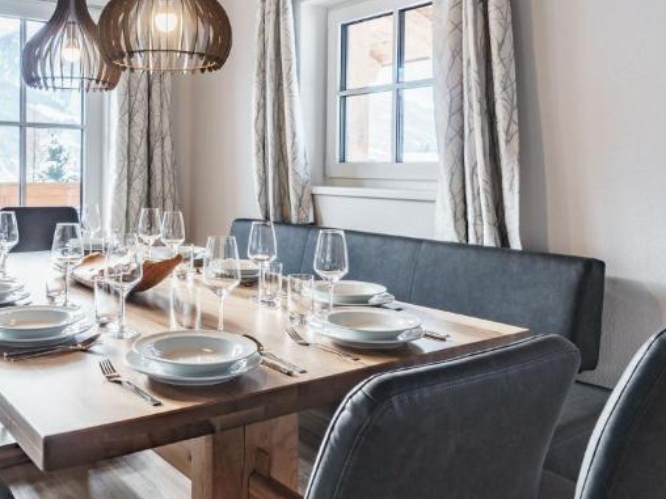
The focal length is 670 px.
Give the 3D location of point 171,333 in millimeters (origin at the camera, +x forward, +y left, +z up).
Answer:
(1298, 320, -163)

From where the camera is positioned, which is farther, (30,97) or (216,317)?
(30,97)

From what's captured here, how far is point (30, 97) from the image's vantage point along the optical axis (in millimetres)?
3433

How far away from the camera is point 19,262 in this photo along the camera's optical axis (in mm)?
2306

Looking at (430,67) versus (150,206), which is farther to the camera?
(150,206)

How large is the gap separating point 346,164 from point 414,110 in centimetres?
47

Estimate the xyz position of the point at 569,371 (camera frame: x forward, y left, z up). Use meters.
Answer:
(0.88, -0.27, -0.14)

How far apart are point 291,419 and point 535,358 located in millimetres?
1134

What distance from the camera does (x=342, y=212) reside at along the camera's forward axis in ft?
10.5

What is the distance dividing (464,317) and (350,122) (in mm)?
1722

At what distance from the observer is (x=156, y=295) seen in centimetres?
188

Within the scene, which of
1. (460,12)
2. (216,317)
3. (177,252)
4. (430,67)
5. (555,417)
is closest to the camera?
(555,417)

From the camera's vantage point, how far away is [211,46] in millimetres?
1841

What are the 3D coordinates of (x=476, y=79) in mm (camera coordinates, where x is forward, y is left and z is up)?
(2390, -483, 596)

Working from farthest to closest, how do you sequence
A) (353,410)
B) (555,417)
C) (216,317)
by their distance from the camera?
1. (216,317)
2. (555,417)
3. (353,410)

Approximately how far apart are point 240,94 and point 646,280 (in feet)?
7.32

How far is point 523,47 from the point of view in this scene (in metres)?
2.42

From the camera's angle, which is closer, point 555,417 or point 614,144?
point 555,417

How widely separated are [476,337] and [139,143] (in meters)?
2.58

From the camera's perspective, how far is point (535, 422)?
0.88 m

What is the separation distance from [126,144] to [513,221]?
217 cm

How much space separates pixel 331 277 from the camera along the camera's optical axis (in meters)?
1.59

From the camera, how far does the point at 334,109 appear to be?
3369 millimetres
